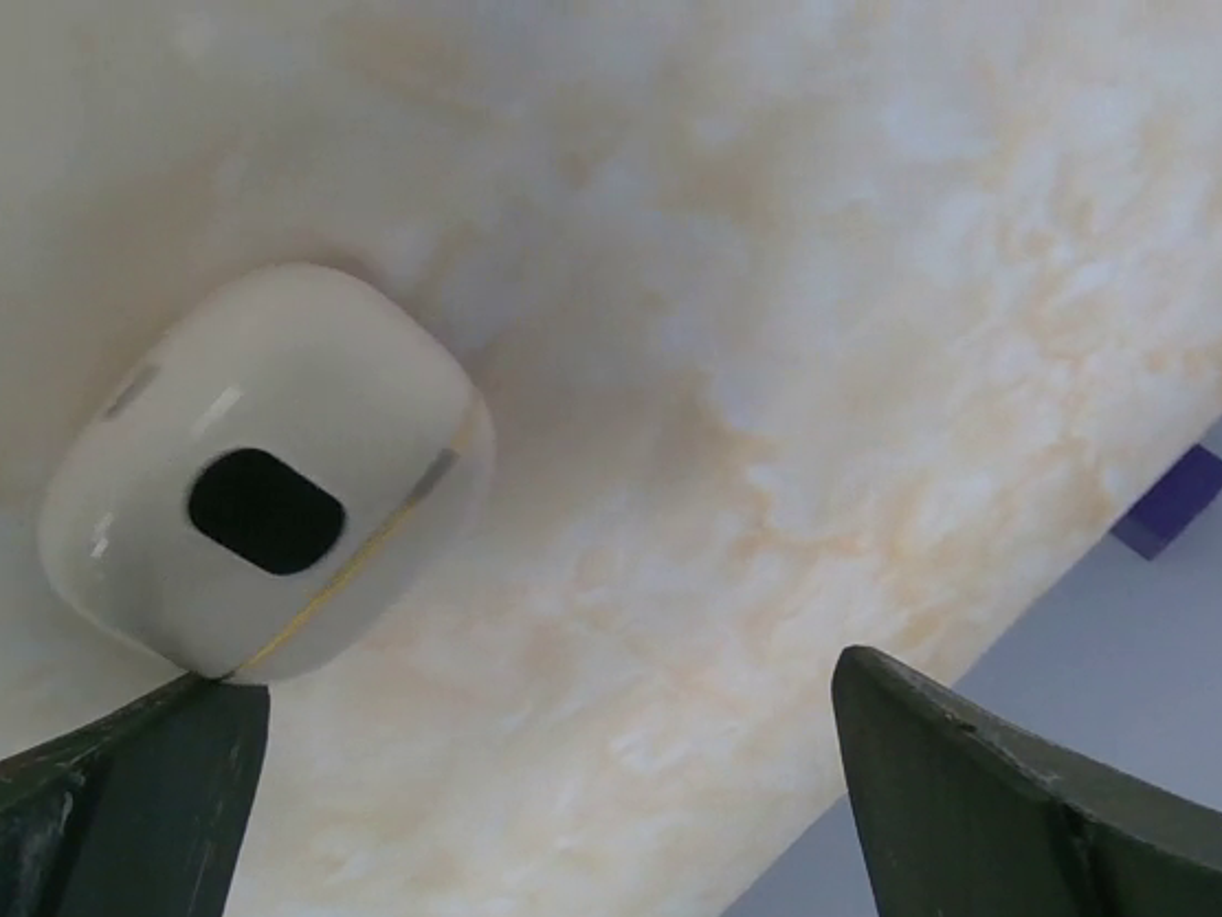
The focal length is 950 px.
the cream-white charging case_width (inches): 2.1
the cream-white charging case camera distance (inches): 4.4
